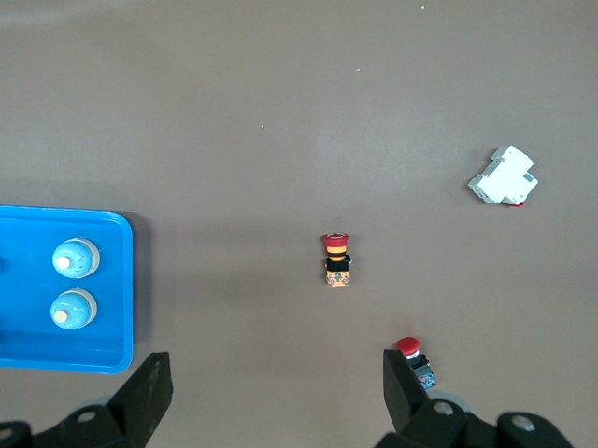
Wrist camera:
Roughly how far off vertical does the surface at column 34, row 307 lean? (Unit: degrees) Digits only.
89
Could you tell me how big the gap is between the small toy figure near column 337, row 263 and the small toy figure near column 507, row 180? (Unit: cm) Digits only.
19.1
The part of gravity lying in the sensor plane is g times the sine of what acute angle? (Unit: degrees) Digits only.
7
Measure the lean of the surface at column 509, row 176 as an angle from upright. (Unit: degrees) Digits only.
90
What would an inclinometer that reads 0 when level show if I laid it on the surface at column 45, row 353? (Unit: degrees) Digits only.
58
